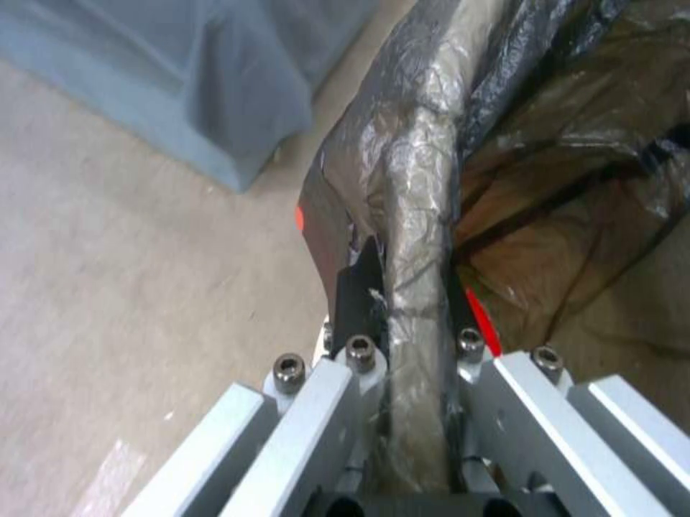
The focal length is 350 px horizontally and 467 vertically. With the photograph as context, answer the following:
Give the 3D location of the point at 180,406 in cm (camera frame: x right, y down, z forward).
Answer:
(-22.5, 15.0, 48.3)

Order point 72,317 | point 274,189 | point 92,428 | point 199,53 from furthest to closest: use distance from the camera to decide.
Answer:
point 274,189 → point 72,317 → point 92,428 → point 199,53

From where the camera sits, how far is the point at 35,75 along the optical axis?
747 millimetres

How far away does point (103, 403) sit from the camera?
474 millimetres

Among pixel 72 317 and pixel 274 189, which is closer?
pixel 72 317

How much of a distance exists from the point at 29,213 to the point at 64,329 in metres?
0.212

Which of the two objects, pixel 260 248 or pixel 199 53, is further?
pixel 260 248

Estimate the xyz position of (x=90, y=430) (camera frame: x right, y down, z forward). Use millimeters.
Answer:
(-334, 167, 458)

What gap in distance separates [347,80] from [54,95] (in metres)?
0.623

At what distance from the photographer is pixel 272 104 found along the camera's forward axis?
1.573ft

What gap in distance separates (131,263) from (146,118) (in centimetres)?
20.0

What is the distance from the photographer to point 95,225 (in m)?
0.599

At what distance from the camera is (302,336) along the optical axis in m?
0.534

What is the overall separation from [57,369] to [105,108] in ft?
1.273

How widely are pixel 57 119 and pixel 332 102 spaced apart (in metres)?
0.562

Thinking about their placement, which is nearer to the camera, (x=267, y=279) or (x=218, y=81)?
(x=218, y=81)

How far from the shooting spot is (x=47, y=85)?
744 mm

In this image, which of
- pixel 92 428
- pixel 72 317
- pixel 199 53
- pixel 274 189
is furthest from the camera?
pixel 274 189

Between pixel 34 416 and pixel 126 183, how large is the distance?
318 millimetres

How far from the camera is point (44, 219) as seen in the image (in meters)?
0.601

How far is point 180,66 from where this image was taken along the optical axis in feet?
1.445

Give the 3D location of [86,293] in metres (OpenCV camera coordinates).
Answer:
(-0.402, 0.037, 0.544)

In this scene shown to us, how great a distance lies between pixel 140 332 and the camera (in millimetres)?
524
